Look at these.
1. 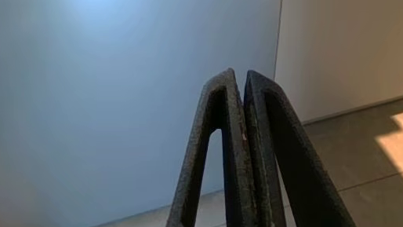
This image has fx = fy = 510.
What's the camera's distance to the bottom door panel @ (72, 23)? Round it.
About 31 inches
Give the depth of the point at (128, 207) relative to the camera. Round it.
About 46 inches
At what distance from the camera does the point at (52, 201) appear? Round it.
About 42 inches
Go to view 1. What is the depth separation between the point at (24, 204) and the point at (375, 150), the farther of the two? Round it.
About 11 inches
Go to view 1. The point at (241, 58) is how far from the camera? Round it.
About 37 inches
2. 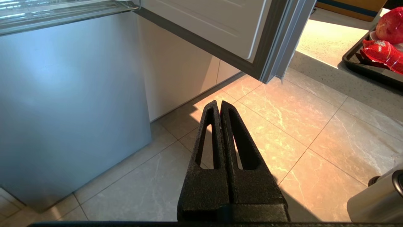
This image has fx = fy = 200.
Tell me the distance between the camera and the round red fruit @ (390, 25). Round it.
About 19 inches
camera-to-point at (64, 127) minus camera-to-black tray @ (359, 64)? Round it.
About 16 inches
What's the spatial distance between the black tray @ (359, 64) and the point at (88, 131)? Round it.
About 36 inches
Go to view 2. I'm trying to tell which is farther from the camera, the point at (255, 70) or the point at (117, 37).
The point at (117, 37)
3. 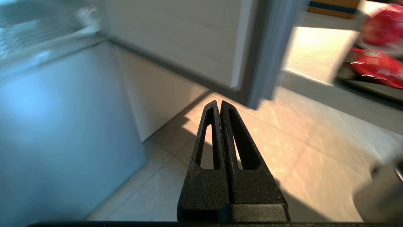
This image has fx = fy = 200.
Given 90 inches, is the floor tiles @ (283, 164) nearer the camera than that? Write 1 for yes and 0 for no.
1
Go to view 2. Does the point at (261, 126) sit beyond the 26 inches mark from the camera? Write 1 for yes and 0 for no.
1
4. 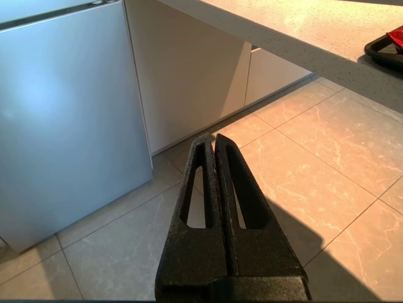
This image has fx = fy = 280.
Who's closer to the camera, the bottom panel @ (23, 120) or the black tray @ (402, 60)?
The black tray
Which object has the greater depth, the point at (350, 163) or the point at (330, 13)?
The point at (350, 163)
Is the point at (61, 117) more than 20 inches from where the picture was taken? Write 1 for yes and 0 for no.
1
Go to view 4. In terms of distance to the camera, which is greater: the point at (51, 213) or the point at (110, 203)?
The point at (110, 203)
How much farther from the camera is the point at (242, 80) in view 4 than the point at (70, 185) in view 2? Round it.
18 inches
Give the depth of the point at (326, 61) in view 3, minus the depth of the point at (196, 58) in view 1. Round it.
-19 inches
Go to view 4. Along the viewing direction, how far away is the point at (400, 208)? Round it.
About 49 inches
